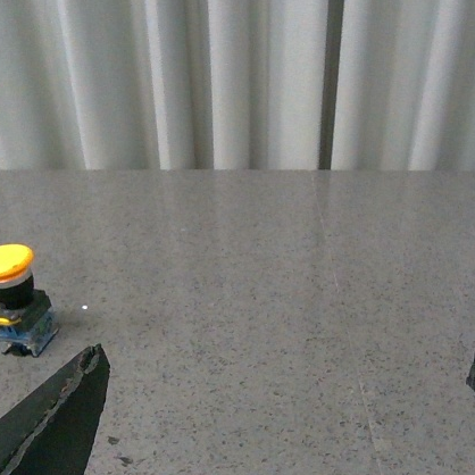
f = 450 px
1. How far must the jaws travel forward to reach the level of the yellow button located at x=6, y=261? Reply in plain English.
About 183 millimetres along the axis.
2. side-to-side offset of the yellow button located at x=6, y=261 from fingertips
Reply in plain English.
Just about 165 millimetres left.
